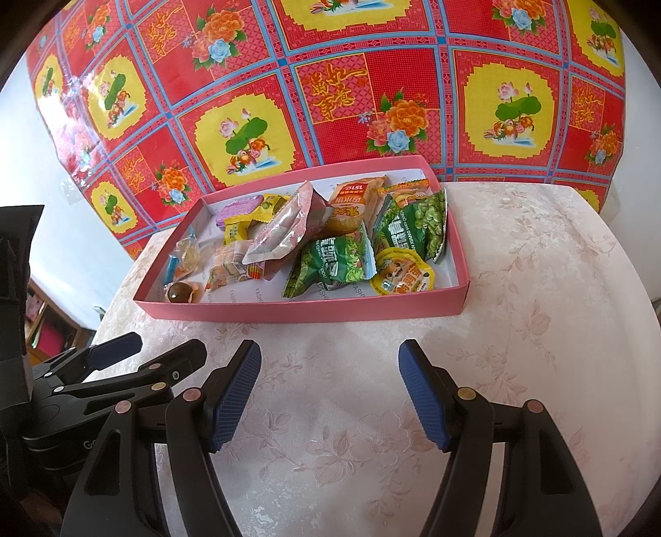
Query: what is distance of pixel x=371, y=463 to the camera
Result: 105 mm
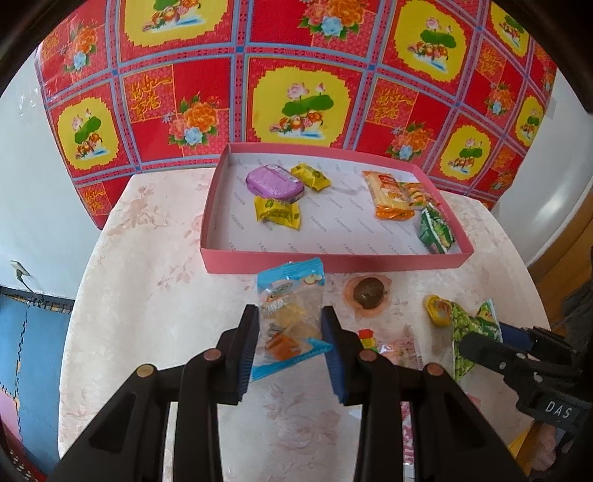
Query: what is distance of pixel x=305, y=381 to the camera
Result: 137 mm
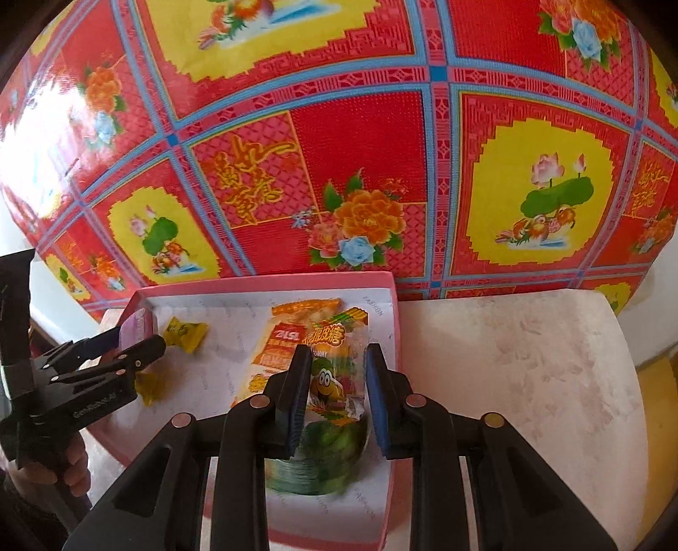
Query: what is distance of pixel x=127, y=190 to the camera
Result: 140 mm
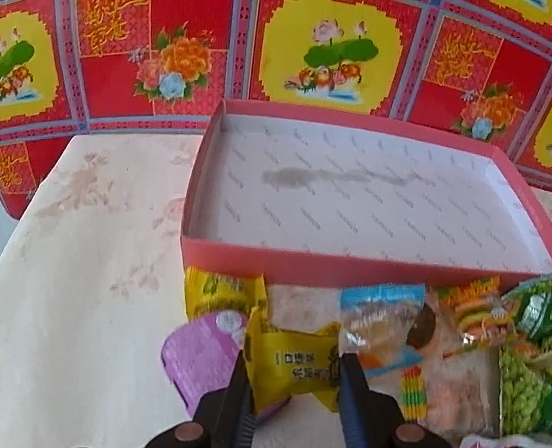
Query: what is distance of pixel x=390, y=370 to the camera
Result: 152 mm
